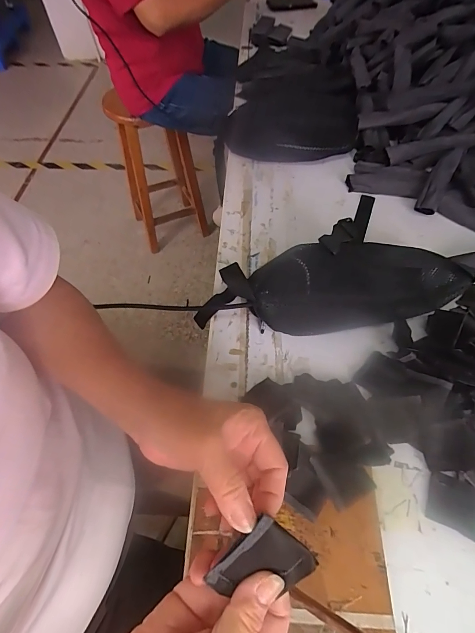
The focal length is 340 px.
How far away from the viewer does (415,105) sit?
2.057 feet

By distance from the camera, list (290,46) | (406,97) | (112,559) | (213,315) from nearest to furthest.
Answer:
(112,559), (213,315), (406,97), (290,46)

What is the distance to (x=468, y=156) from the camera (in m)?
0.646

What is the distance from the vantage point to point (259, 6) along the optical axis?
4.384 feet

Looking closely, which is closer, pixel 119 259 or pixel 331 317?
pixel 331 317

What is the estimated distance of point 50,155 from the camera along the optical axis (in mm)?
2240

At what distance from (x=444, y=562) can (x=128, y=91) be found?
124.3cm

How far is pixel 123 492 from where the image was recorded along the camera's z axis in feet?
1.157

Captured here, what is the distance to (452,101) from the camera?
59.9cm

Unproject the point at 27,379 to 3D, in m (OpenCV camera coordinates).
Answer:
(-0.153, 0.045, 0.247)

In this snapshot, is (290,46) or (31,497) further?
(290,46)

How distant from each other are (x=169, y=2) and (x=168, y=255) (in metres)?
0.954

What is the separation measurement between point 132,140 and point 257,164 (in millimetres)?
787

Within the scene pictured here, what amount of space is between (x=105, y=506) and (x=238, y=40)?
1517 millimetres

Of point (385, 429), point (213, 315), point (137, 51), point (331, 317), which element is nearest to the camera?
point (385, 429)

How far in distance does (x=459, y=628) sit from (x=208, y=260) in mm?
1448

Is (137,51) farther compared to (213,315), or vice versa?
(137,51)

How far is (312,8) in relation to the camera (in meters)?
1.317

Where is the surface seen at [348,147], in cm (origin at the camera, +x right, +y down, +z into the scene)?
(23.2, -35.3, 69.4)

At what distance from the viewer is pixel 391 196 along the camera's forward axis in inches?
24.20

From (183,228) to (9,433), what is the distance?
1658 millimetres

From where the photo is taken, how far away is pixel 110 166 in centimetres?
209.4

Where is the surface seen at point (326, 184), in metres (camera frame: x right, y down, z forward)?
(0.172, -0.256, 0.645)
